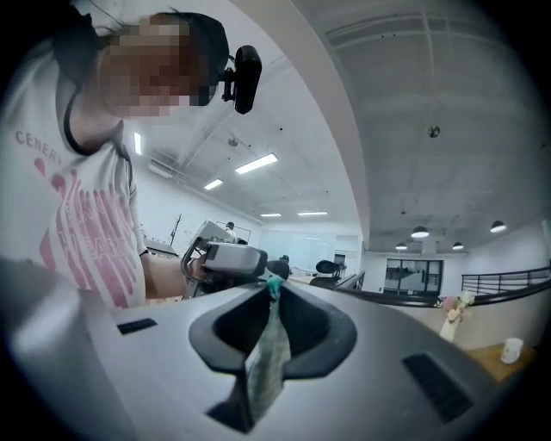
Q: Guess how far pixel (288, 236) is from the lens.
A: 232.6in
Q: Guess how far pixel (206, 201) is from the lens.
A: 227.0in
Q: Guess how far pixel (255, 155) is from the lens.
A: 134.1in
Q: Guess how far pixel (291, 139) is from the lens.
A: 107.1in
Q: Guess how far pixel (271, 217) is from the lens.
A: 265.4in
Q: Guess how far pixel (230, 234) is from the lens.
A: 8.7in
